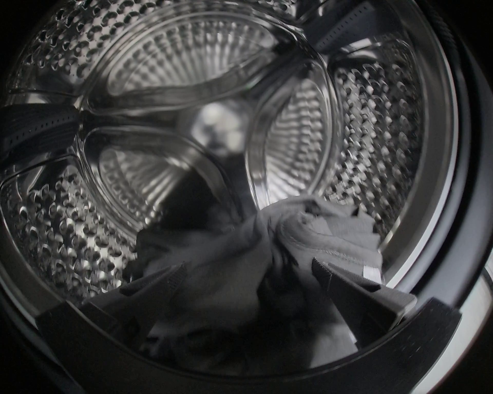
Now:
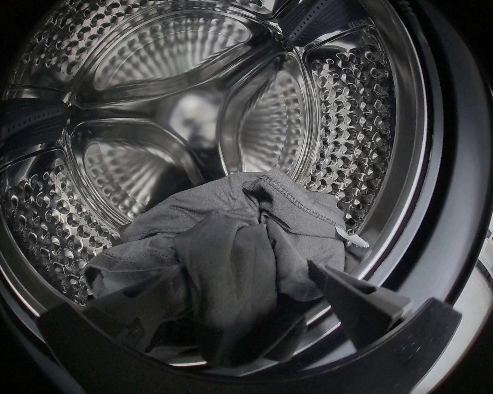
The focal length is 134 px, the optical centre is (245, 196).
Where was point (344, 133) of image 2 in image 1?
[368, 146]
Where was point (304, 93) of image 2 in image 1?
[327, 103]
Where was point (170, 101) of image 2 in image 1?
[191, 111]
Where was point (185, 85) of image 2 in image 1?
[206, 94]
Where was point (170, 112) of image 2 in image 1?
[191, 121]
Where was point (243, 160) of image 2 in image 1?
[267, 171]
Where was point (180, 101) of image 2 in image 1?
[202, 110]
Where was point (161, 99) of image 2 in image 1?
[182, 109]
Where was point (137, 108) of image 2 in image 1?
[155, 116]
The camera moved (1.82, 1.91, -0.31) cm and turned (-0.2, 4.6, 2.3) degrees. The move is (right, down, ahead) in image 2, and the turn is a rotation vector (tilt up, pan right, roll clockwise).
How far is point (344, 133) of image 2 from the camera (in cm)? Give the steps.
Match in image 1: (368, 146)
Lens distortion: too large to triangulate
Depth: about 19.6 cm
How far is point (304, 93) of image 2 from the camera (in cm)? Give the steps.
Match in image 1: (327, 103)
Lens distortion: too large to triangulate
Depth: about 23.5 cm
